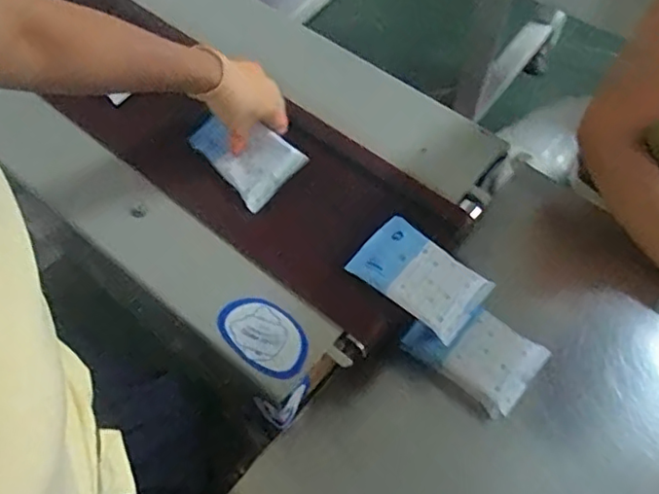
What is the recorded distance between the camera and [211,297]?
0.641 meters

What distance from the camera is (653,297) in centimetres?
73.8

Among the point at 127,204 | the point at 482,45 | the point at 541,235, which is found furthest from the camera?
the point at 482,45

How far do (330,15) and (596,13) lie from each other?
0.669 metres

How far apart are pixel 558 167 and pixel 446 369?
52.5 cm

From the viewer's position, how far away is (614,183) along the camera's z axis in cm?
75.2

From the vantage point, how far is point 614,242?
2.508 feet

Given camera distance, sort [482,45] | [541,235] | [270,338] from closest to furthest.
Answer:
[270,338] → [541,235] → [482,45]

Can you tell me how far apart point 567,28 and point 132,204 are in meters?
1.468

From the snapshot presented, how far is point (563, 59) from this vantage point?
5.871 ft

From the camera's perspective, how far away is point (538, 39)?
169.8cm

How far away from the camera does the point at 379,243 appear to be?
0.650 metres

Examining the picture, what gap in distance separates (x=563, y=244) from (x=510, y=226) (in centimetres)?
7.3

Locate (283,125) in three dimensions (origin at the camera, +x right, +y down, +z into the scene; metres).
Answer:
(-0.053, -0.139, 0.701)

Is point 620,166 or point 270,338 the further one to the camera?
point 620,166

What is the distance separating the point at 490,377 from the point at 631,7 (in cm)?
70.2

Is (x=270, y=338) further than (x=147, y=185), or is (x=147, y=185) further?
(x=147, y=185)

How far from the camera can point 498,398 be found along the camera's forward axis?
0.630 meters

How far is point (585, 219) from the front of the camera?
0.788 meters

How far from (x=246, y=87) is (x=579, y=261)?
47.5cm

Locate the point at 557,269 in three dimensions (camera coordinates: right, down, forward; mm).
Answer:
(300, 30, 802)

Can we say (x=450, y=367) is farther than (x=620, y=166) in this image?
No

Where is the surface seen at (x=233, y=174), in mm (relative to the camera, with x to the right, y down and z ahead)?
(-111, -83, 704)
